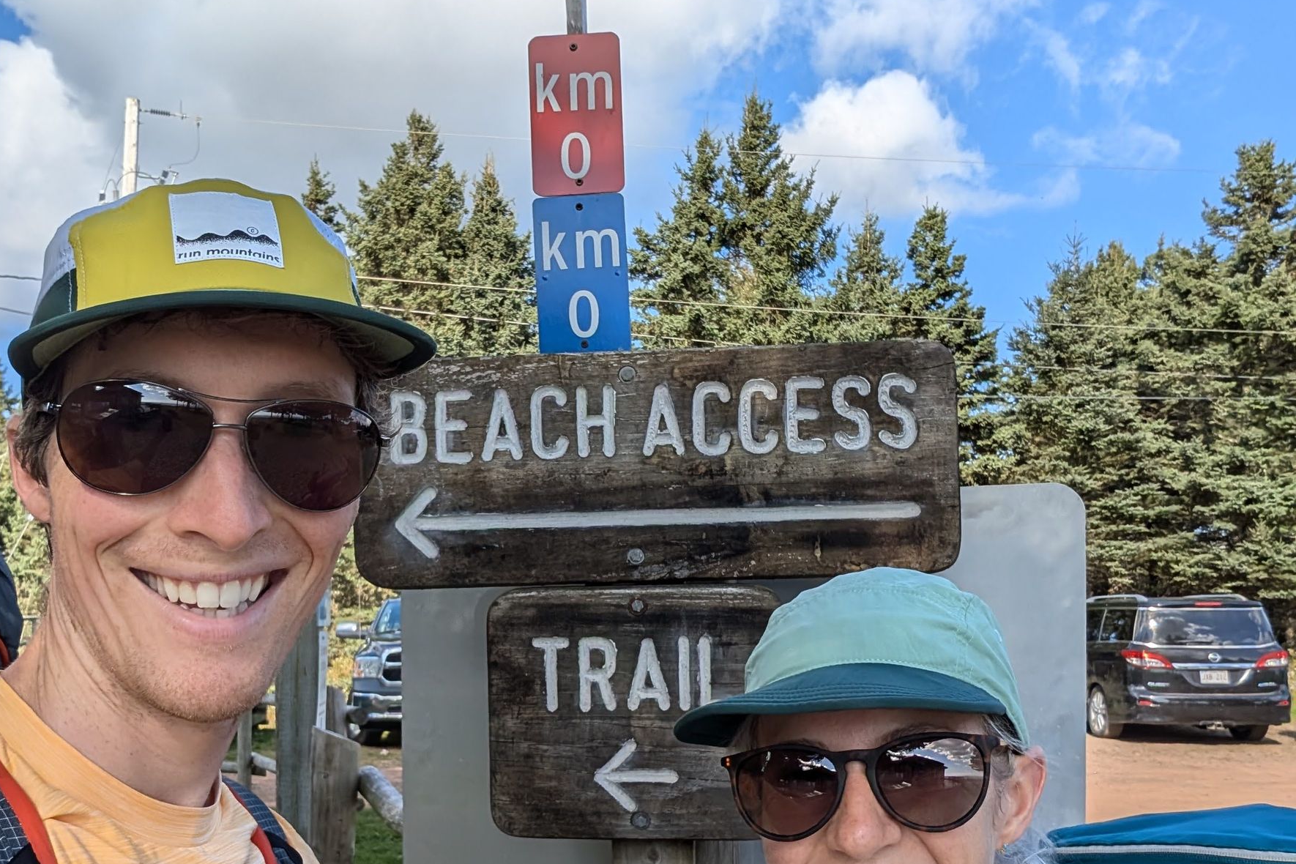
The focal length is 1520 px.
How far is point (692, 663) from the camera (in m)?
1.101
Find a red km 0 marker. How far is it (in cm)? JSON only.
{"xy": [576, 114], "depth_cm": 124.4}
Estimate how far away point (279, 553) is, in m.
0.771
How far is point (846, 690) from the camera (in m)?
0.783
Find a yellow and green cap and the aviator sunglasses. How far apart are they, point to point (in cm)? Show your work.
Yellow and green cap: pixel (205, 272), depth ≈ 70.9 cm
Aviator sunglasses: pixel (186, 433), depth ≈ 73.8 cm
Difference across the image ≈ 7.4 cm
Depth difference = 73.8 − 70.9 = 2.9 cm
Distance = √(difference across the image² + depth difference²) = √(7.4² + 2.9²) = 7.9 cm
